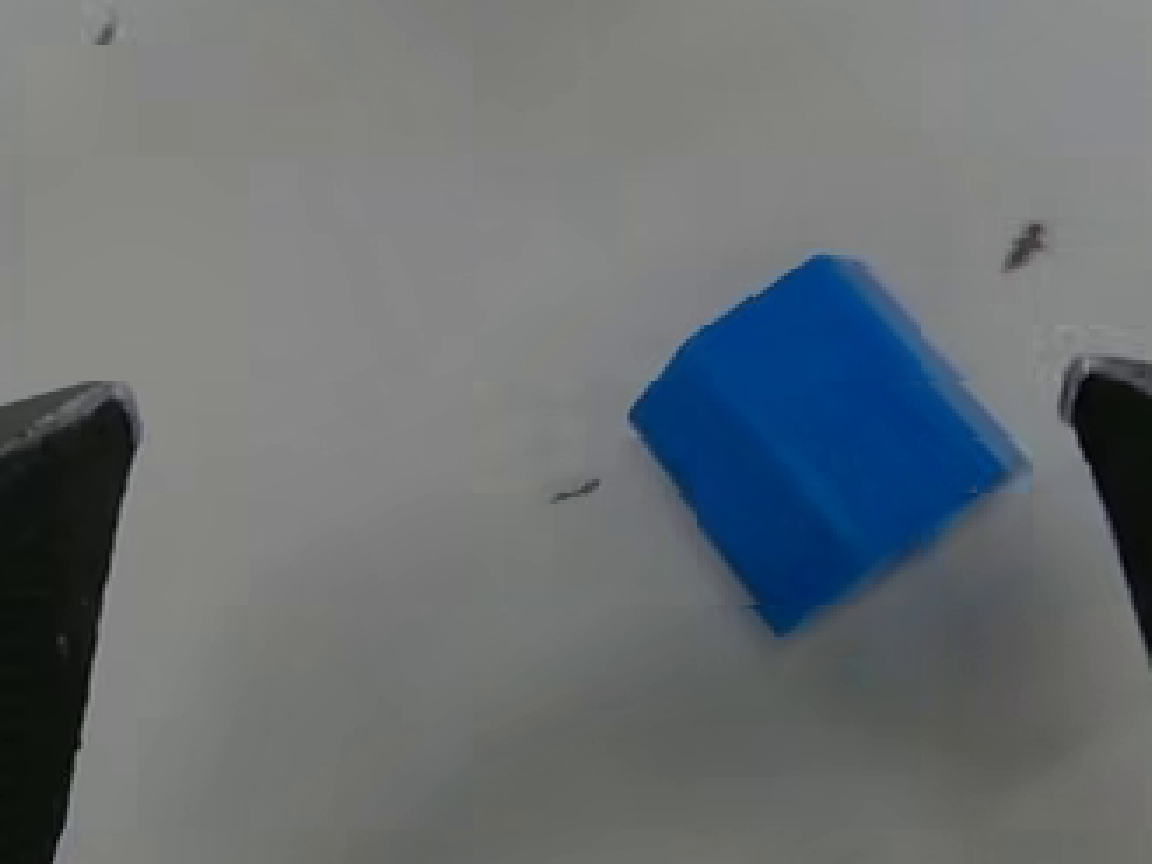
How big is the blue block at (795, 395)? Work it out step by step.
Actual size: about 3.0 cm
Opposite edges: (737, 310), (903, 553)
Size in the image = sqrt((903 - 737)^2 + (553 - 310)^2) = 294 px
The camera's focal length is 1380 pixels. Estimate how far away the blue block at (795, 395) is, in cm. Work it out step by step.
Depth = focal length * actual size / size in the image = 1380 * 3.0 / 294 = 14.1 cm
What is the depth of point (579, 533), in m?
0.15
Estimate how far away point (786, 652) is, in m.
0.14
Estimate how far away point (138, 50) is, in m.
0.18
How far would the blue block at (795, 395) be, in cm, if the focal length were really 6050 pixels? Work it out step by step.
Depth = focal length * actual size / size in the image = 6050 * 3.0 / 294 = 61.7 cm
